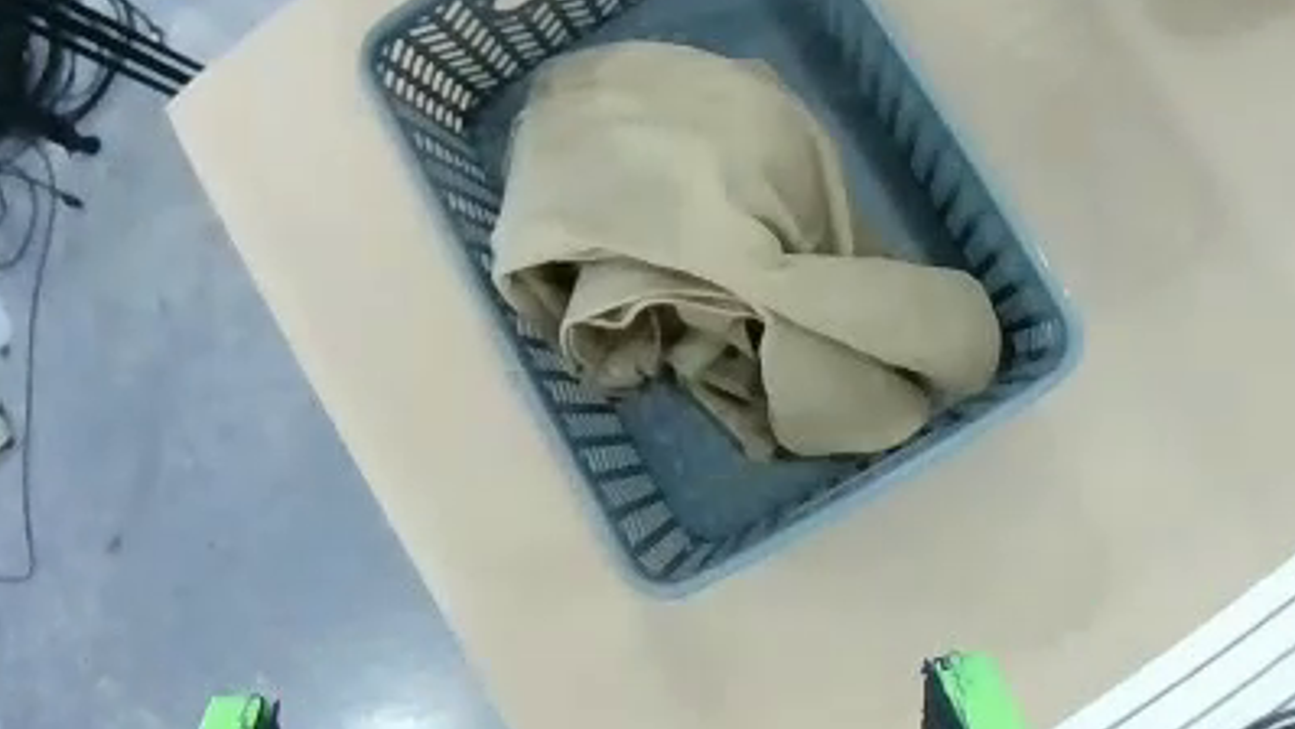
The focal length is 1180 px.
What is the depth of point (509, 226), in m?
0.496
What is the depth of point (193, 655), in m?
1.643
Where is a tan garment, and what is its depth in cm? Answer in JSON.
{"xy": [675, 235], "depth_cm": 45.3}
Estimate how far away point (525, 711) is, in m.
0.631
